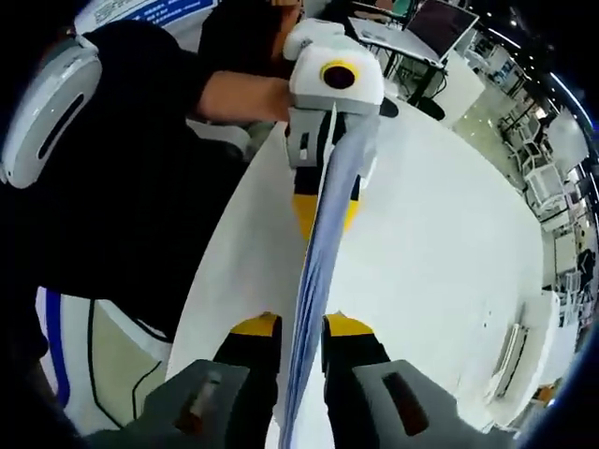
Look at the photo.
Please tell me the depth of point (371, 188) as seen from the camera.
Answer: That's 31.7 cm.
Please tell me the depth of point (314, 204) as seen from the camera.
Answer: That's 14.4 cm.
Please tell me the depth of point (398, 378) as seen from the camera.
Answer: That's 4.6 cm.
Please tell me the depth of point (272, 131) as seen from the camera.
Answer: That's 33.7 cm.
